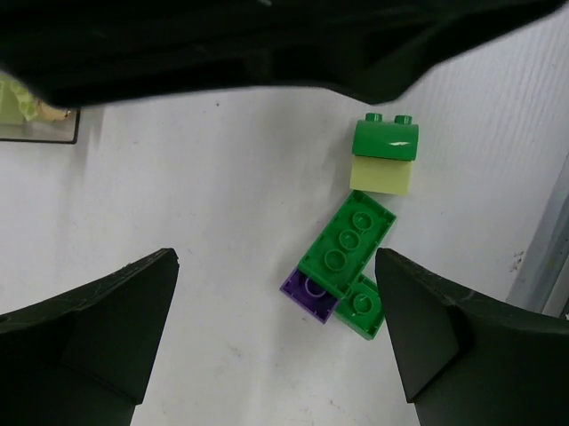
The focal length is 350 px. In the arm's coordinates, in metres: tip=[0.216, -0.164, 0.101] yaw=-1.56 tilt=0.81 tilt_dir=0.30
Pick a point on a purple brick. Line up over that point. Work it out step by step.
Purple brick: at (308, 294)
Spot straight below the gripper: (317, 225)
Error right in the image ≈ 0.005 m (measured parallel to the ground, though from here the point appears left of the landing spot)
Error up in the image ≈ -0.033 m
Image right, in the arm's axes = (cos(yaw), sin(yaw)) = (cos(-1.56), sin(-1.56)) = (0.011, -1.000)
Image up, in the arm's axes = (-sin(yaw), cos(yaw)) = (1.000, 0.011)
Move = error right × image right + error up × image up = 0.005 × (0.011, -1.000) + (-0.033) × (1.000, 0.011) = (-0.033, -0.005) m
Goal = tip + move = (0.216, -0.164) + (-0.033, -0.005) = (0.183, -0.169) m
Length of the move = √((-0.033)² + (-0.005)²) = 0.033 m
Lined up before the move (within 0.02 m)? 0.033 ≥ 0.02, so no
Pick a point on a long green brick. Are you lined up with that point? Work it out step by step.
Long green brick: at (348, 243)
Spot straight below the gripper: (317, 225)
Error right in the image ≈ 0.024 m
Error up in the image ≈ -0.006 m
Image right, in the arm's axes = (cos(yaw), sin(yaw)) = (cos(-1.56), sin(-1.56)) = (0.011, -1.000)
Image up, in the arm's axes = (-sin(yaw), cos(yaw)) = (1.000, 0.011)
Move = error right × image right + error up × image up = 0.024 × (0.011, -1.000) + (-0.006) × (1.000, 0.011) = (-0.006, -0.024) m
Goal = tip + move = (0.216, -0.164) + (-0.006, -0.024) = (0.210, -0.188) m
Length of the move = √((-0.006)² + (-0.024)²) = 0.025 m
Lined up (within 0.02 m)? 0.025 ≥ 0.02, so no
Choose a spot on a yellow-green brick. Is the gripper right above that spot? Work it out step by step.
Yellow-green brick: at (20, 98)
Spot straight below the gripper: (317, 225)
Error right in the image ≈ -0.221 m
Error up in the image ≈ 0.093 m
Image right, in the arm's axes = (cos(yaw), sin(yaw)) = (cos(-1.56), sin(-1.56)) = (0.011, -1.000)
Image up, in the arm's axes = (-sin(yaw), cos(yaw)) = (1.000, 0.011)
Move = error right × image right + error up × image up = -0.221 × (0.011, -1.000) + 0.093 × (1.000, 0.011) = (0.091, 0.222) m
Goal = tip + move = (0.216, -0.164) + (0.091, 0.222) = (0.307, 0.058) m
Length of the move = √(0.091² + 0.222²) = 0.240 m
Lined up (within 0.02 m)? 0.240 ≥ 0.02, so no
